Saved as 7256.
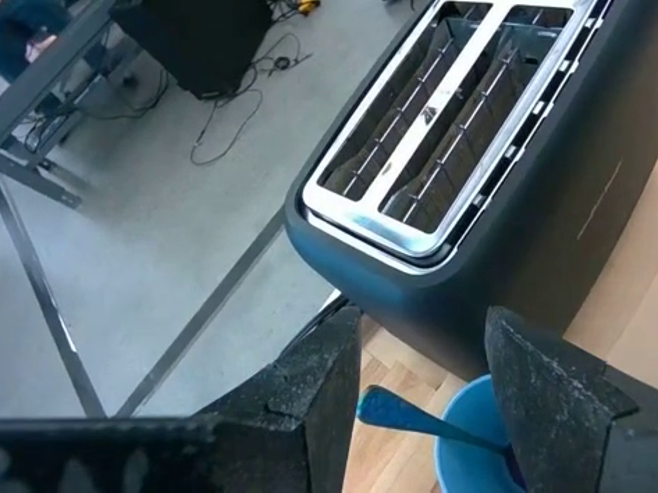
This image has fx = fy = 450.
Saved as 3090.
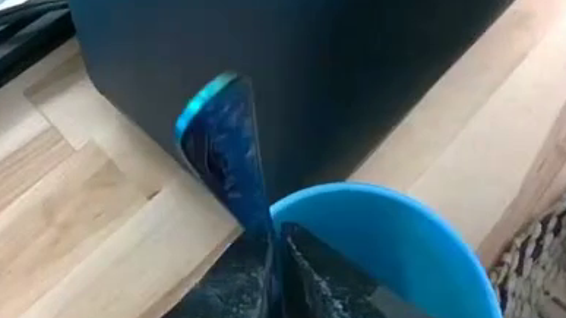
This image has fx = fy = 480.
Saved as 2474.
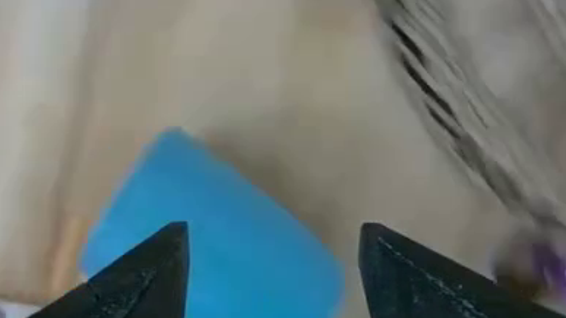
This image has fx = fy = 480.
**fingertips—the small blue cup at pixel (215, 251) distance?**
Something like 86 mm.

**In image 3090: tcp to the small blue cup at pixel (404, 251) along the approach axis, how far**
31 mm in the pointing direction.

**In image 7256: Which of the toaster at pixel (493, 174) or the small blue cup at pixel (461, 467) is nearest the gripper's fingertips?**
The toaster — that one's closer.

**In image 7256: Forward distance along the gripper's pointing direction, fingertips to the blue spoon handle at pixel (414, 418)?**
About 80 mm along the axis.

